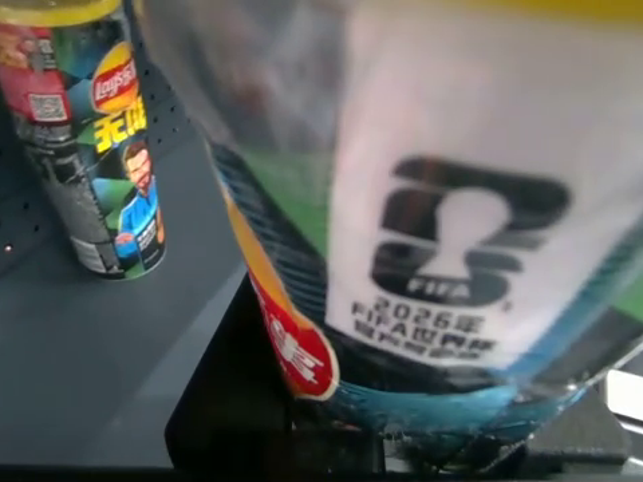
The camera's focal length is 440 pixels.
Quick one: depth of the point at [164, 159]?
approximately 19.4 inches
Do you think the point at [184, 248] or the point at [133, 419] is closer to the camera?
the point at [133, 419]
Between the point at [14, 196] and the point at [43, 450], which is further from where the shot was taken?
the point at [14, 196]
